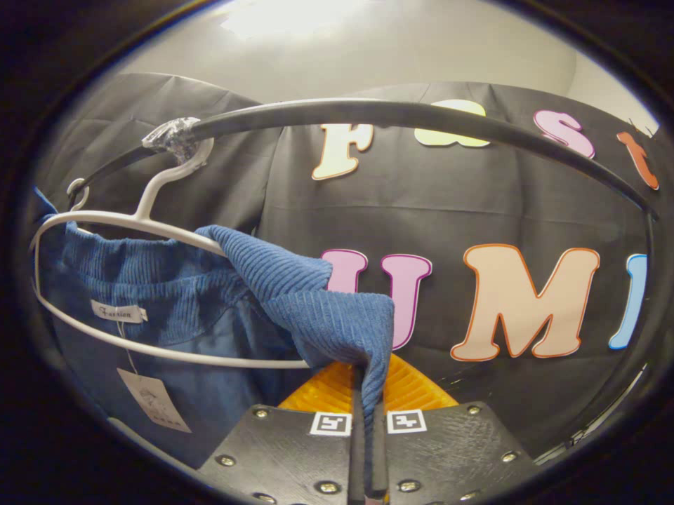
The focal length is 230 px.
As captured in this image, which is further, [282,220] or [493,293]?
[282,220]

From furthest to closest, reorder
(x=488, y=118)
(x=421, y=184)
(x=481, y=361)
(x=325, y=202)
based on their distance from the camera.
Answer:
(x=325, y=202)
(x=421, y=184)
(x=481, y=361)
(x=488, y=118)

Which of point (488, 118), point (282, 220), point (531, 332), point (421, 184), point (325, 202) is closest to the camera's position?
point (488, 118)

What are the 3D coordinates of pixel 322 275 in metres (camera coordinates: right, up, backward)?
(-0.008, -0.013, -0.116)

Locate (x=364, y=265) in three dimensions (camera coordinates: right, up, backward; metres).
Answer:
(0.067, -0.036, -0.541)

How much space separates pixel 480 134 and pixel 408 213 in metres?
0.44

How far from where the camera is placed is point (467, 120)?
0.265 feet

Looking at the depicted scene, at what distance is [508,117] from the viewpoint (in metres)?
0.39

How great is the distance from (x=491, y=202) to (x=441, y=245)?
170mm

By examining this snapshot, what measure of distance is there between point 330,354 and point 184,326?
0.312 feet

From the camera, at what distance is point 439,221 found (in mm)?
467

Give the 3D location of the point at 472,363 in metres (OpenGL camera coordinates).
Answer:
(0.299, -0.290, -0.379)

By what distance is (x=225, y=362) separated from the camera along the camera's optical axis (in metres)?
0.12

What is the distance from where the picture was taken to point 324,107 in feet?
0.31

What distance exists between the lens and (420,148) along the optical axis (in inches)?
20.70

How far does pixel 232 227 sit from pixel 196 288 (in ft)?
2.11

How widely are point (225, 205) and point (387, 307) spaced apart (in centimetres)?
72.8

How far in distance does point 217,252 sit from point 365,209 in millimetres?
490

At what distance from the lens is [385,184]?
561 mm

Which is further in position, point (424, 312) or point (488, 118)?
point (424, 312)

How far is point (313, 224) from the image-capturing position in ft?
2.18

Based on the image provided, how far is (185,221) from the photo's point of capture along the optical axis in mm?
566

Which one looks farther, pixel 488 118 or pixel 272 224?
pixel 272 224
